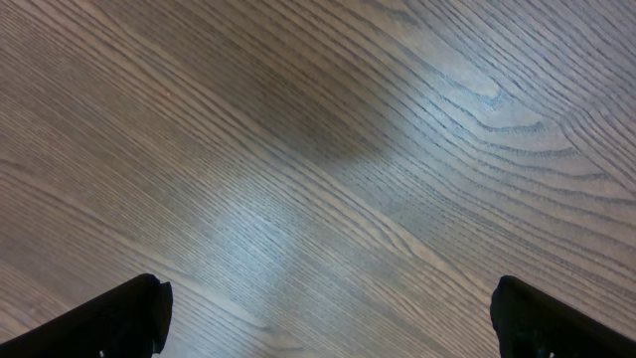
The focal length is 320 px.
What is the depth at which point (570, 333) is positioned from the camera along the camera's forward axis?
63 mm

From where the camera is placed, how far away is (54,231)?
308 mm

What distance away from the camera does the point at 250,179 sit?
10.42 inches

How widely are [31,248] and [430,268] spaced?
385mm

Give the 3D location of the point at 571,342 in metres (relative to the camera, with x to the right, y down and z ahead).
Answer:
(0.049, 0.031, 0.062)

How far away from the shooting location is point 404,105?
9.07 inches

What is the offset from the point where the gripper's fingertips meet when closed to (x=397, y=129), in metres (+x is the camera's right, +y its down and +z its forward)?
(0.058, -0.071, 0.141)

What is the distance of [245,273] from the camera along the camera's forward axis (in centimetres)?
29.7

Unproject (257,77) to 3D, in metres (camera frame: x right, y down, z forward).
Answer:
(-0.045, -0.076, 0.236)

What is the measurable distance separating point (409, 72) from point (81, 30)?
0.804ft

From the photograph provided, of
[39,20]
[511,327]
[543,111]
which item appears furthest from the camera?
[39,20]

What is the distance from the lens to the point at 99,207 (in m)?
0.29

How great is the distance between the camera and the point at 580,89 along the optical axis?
21.3cm

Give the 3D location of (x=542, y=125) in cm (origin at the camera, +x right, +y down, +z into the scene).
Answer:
(15.6, -3.8, 22.3)

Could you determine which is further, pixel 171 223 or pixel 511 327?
pixel 171 223

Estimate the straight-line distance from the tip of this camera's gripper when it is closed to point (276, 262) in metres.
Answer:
0.20

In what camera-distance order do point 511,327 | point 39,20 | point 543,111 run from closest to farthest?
point 511,327 < point 543,111 < point 39,20

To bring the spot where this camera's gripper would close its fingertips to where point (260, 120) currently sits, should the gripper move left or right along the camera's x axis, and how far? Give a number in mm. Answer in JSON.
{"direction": "left", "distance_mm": 44}

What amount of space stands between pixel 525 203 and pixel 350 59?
0.558ft

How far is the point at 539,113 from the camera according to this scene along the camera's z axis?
0.725 feet

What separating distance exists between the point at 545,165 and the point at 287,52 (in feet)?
0.66

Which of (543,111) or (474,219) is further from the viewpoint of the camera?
(474,219)

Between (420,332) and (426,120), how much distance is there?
0.637ft

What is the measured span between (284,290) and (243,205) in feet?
0.30

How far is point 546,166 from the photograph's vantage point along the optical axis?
0.23 metres

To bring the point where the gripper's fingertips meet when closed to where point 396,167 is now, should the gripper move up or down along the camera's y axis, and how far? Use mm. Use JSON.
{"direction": "up", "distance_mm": 43}

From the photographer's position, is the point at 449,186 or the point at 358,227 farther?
the point at 358,227
